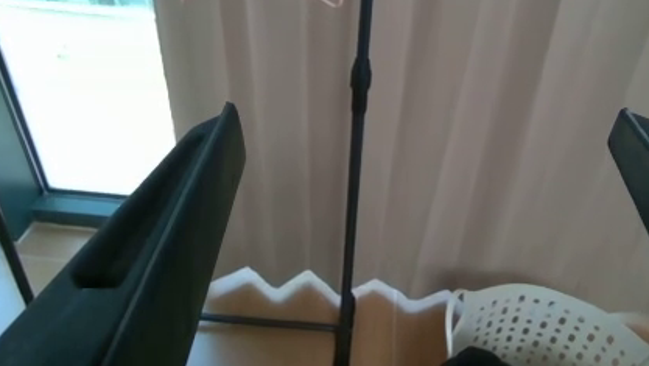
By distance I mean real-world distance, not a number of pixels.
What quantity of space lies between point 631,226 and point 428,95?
2.212 ft

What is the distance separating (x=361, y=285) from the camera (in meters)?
1.563

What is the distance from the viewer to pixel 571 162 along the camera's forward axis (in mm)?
1137

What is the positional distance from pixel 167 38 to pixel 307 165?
436 mm

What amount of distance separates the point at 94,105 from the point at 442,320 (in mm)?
1175

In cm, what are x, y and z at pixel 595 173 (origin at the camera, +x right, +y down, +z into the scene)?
(65.5, -2.1, 115.0)

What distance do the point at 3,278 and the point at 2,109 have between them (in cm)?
48.1

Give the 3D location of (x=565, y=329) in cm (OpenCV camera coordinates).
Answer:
(59.0, 35.9, 119.2)

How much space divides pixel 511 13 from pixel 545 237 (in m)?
0.650

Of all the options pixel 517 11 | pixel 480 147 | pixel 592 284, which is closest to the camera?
pixel 517 11

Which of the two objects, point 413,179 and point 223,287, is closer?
point 413,179

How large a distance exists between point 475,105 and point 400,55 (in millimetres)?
204

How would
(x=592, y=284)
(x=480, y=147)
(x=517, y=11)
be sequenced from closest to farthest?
(x=517, y=11)
(x=480, y=147)
(x=592, y=284)

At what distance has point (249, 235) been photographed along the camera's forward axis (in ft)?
4.746

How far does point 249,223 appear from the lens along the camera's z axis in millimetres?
1403

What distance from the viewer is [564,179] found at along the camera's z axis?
1.172 m

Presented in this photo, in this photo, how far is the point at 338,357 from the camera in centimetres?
137.6

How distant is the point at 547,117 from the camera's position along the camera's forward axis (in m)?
1.061

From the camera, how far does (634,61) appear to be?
95.6 centimetres

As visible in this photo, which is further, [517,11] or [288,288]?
[288,288]

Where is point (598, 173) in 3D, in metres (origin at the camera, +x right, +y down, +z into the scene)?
(0.662, -0.021, 1.149)

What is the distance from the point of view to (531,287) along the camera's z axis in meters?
1.199

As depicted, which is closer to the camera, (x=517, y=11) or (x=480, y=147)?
(x=517, y=11)
